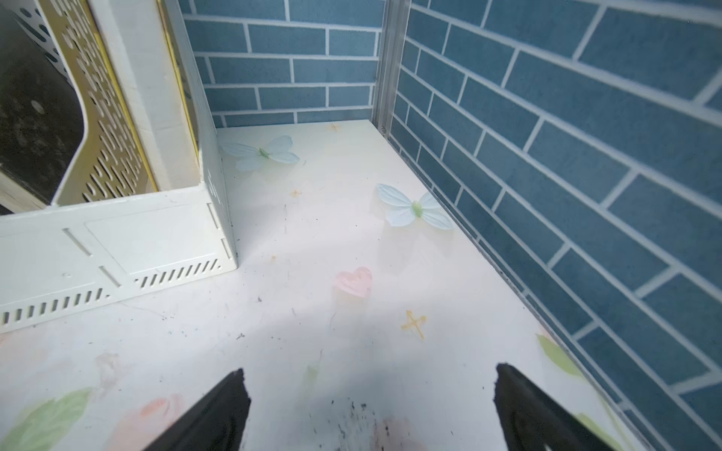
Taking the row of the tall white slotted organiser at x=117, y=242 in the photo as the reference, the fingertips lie below it.
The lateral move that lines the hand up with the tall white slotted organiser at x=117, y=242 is 0.179 metres to the left.
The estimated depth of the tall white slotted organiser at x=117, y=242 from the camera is 0.184 metres.
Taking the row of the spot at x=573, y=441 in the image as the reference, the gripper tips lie above it.
